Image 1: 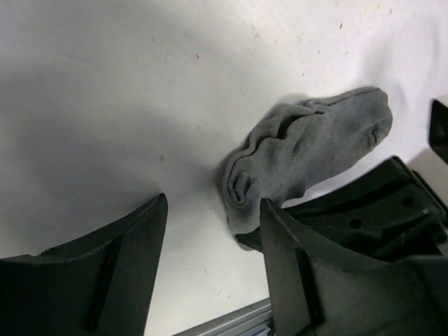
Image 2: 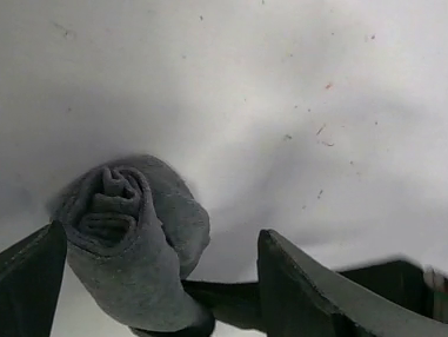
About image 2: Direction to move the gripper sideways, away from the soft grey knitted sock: right.
